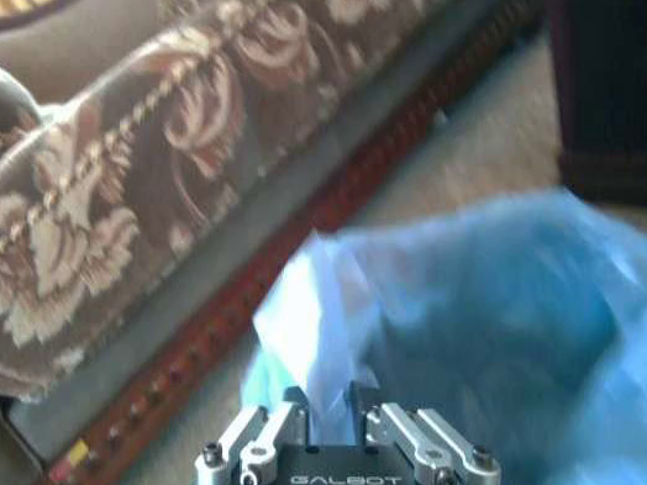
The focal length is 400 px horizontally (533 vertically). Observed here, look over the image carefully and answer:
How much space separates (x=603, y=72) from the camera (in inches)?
23.86

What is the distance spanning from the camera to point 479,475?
11.6 centimetres

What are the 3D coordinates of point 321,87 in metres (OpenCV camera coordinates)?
(-0.004, -0.202, 0.706)

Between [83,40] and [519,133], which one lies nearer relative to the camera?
[519,133]

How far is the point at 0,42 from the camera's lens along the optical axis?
45.50 inches

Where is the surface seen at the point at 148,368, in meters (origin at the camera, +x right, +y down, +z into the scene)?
(-0.295, 0.159, 0.660)

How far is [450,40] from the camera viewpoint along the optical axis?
3.338 feet

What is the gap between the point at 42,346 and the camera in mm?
505

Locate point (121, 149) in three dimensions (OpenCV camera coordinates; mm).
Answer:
(-281, -96, 553)

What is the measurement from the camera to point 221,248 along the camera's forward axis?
0.718 meters

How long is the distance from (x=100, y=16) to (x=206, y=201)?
0.969 m

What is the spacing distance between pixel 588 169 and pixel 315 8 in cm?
49.9

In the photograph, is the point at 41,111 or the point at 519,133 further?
the point at 519,133

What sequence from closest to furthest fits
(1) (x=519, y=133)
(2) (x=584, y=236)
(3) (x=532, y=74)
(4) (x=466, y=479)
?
(4) (x=466, y=479)
(2) (x=584, y=236)
(1) (x=519, y=133)
(3) (x=532, y=74)

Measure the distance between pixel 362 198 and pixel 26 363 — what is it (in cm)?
62.9

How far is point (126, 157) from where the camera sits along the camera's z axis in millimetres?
555

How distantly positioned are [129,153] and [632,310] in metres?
0.568

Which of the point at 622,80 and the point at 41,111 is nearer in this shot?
the point at 622,80

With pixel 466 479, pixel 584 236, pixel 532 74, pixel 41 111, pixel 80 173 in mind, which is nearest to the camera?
pixel 466 479

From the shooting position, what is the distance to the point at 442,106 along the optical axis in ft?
3.293

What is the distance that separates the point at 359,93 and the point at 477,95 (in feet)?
1.592

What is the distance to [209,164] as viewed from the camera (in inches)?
24.02

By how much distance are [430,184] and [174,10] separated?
81.5 centimetres
